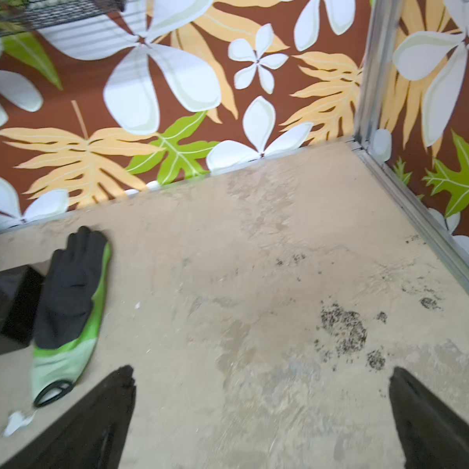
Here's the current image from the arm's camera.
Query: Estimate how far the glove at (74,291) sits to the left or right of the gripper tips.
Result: Left: 25.4 cm
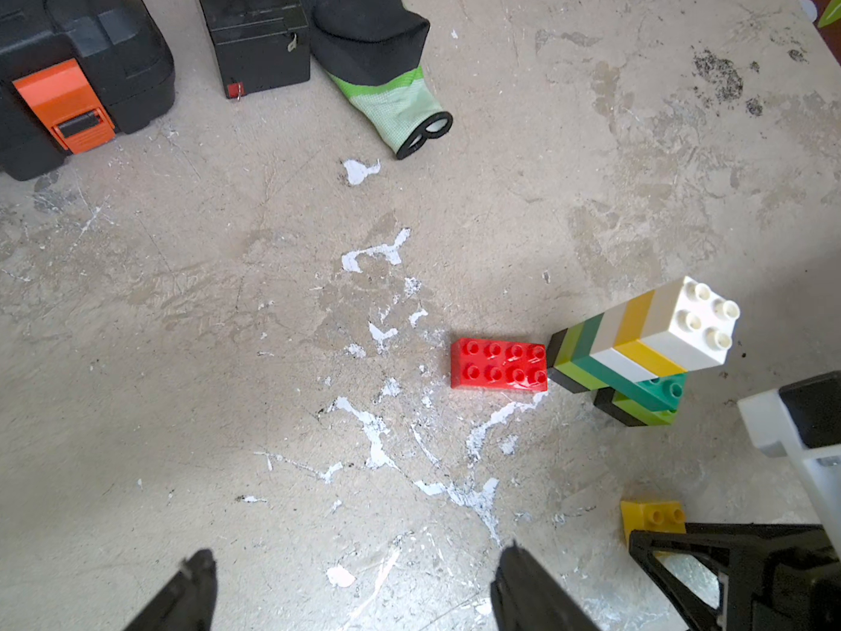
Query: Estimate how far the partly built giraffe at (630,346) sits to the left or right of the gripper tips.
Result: Right: 14.5 cm
